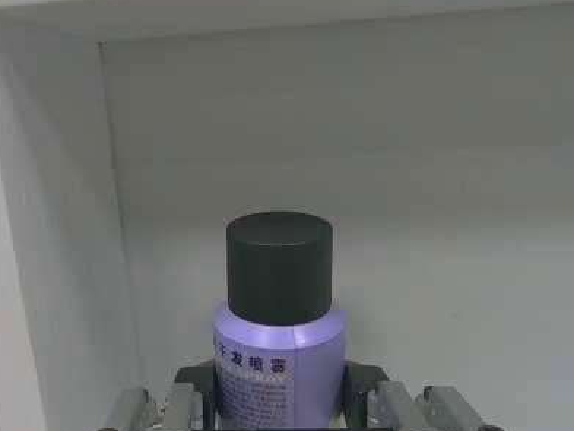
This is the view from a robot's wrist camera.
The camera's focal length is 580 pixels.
1. what is distance of pixel (529, 53) to the camera
The depth is 24.0cm.
2. Could you estimate how far pixel (241, 95) is from the camera?
24.6cm, roughly.
3. Camera-wise, pixel (82, 406) or pixel (194, 314), which is closer?
Pretty sure it's pixel (82, 406).
4. What distance separates pixel (490, 62) from the camera?
It's 24.1cm away.
5. What's the range from the camera to pixel (536, 57)?
I'd say 24.1cm.
